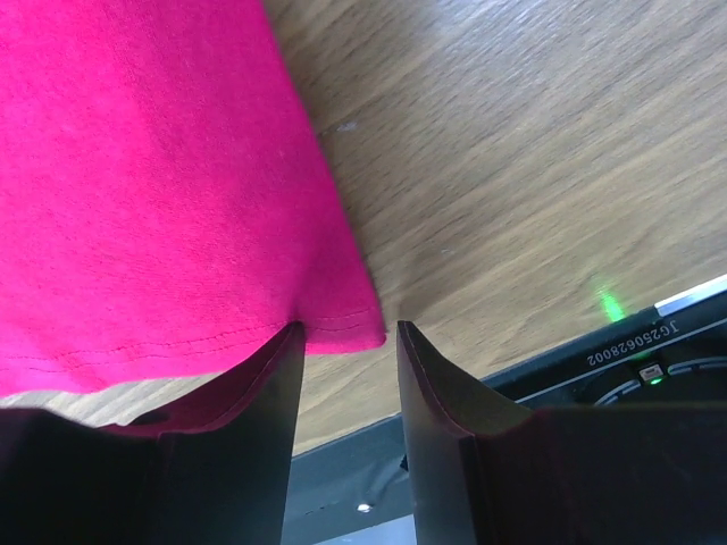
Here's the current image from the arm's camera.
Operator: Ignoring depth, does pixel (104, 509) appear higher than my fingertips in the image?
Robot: No.
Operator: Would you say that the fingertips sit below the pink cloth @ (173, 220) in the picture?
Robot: Yes.
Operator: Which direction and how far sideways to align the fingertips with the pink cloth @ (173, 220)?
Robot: Estimate: 4.3cm to the left.
